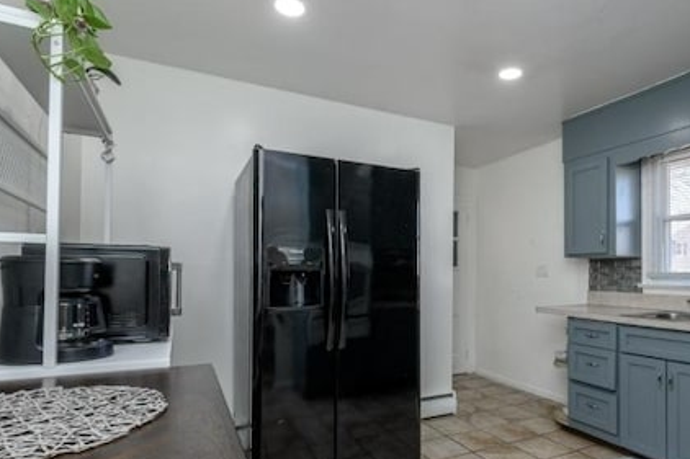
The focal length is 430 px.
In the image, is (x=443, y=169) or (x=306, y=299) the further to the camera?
(x=443, y=169)

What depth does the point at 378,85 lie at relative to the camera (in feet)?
10.2

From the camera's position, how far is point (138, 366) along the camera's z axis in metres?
1.35

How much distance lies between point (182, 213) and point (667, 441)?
336 cm

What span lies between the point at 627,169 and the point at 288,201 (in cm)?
265

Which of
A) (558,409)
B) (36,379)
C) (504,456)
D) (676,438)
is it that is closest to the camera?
(36,379)

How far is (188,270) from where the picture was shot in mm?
2959

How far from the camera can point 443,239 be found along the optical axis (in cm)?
365

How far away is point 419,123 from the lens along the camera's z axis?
12.2 feet

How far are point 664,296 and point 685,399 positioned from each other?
956 mm

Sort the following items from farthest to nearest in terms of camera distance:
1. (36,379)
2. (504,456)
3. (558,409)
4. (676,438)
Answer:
(558,409), (504,456), (676,438), (36,379)

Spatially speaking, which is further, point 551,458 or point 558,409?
point 558,409

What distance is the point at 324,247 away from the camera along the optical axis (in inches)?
92.9

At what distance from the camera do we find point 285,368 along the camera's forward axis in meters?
2.24

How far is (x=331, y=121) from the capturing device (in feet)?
11.3

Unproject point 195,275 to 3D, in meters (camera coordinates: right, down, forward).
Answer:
(-0.96, 0.32, 2.97)

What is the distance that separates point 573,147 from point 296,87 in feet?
7.58

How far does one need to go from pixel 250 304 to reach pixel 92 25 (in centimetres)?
143

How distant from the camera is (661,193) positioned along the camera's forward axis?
302cm

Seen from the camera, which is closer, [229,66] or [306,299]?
[306,299]

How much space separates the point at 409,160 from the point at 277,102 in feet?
3.74

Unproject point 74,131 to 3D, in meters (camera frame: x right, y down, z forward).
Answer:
(-1.23, -0.44, 2.25)

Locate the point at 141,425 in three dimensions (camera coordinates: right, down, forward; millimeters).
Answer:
(-391, 388, 869)
